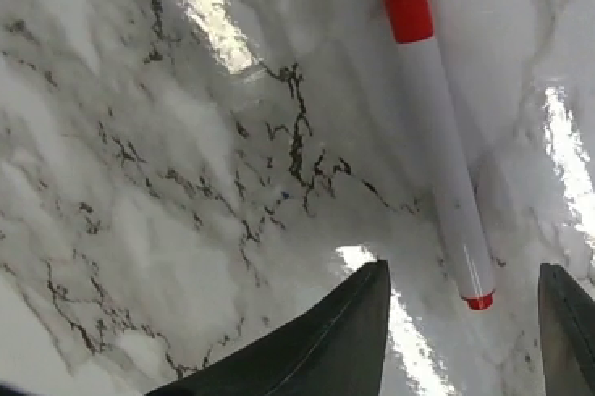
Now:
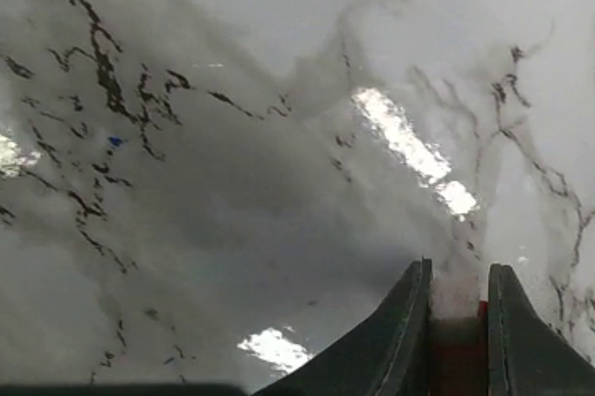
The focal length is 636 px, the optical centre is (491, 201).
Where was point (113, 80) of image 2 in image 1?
[300, 154]
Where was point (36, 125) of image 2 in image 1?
[238, 169]
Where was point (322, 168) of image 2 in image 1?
[427, 260]
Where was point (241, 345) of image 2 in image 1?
hidden
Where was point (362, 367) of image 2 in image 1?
on the gripper
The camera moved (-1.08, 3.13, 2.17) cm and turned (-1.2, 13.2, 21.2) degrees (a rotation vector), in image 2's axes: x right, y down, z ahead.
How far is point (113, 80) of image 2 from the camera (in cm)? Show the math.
In image 1: (300, 154)
Lens distortion: small
Corrected for the turn = (300, 154) rotated by (1.2, -13.2, -21.2) degrees = (121, 244)
Disparity in y = 244 - 80 = 164 px
Pixels from centre = 244 - 201 = 43 px
Depth = (focal length · move down - pixels from centre · move ahead) / disparity = (636 · 3.13 - 43 · 2.17) / 164 = (1990.68 - 93.31) / 164 = 1897.37 / 164 = 11.6 cm
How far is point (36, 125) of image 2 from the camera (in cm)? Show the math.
In image 1: (238, 169)
Lens distortion: too large to triangulate
Depth by eye ≈ 11.0 cm
